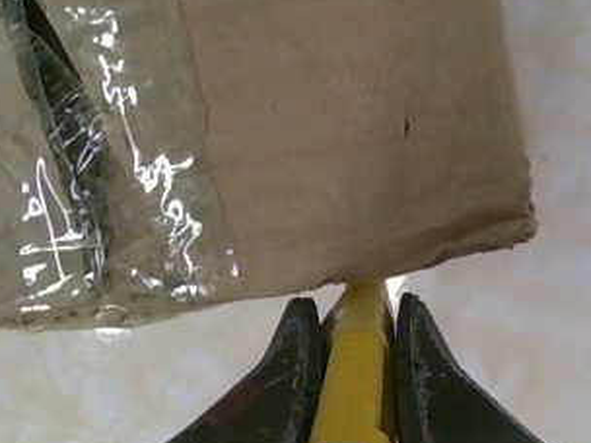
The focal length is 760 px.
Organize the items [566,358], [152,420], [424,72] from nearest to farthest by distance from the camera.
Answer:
[424,72], [566,358], [152,420]

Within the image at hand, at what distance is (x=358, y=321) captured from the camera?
0.128m

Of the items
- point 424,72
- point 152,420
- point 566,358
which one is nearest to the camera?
point 424,72

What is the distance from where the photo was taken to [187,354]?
26.6 cm

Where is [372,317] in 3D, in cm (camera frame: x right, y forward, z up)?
(1.3, 13.0, -1.6)

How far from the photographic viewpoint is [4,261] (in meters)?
0.156

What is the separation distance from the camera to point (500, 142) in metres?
0.134

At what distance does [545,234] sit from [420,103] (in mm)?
105

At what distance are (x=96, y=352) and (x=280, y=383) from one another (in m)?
0.189

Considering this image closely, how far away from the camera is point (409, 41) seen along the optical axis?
133mm

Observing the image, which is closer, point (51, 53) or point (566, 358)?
point (51, 53)

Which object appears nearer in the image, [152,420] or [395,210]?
[395,210]

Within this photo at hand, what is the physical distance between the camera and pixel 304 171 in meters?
0.140

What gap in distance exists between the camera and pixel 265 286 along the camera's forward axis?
0.475 feet

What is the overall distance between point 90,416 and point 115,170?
6.43 inches

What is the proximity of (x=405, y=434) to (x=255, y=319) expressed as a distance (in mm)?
172

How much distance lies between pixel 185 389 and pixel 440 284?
97 millimetres

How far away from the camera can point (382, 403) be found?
0.095 metres

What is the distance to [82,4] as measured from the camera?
139mm

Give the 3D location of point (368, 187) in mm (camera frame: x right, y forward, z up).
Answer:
(14, 139, 6)

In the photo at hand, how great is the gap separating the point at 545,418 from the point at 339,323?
0.449 feet

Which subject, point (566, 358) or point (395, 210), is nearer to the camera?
point (395, 210)

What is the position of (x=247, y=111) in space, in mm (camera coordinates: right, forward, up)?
(-8, 139, 20)
